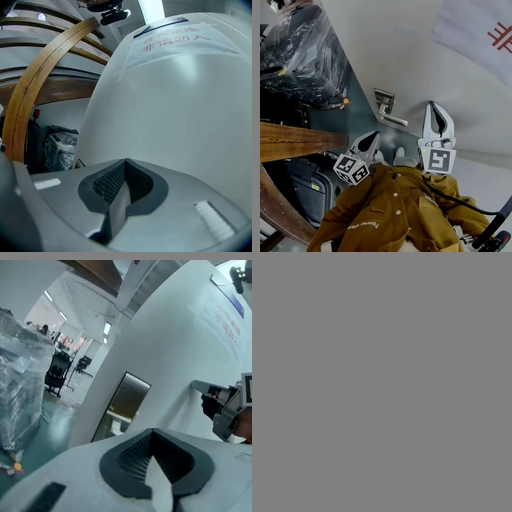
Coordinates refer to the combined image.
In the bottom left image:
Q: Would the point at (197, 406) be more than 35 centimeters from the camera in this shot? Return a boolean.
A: false
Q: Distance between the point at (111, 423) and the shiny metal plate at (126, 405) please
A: 5.7 centimeters
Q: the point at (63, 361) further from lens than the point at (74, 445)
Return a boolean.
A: true
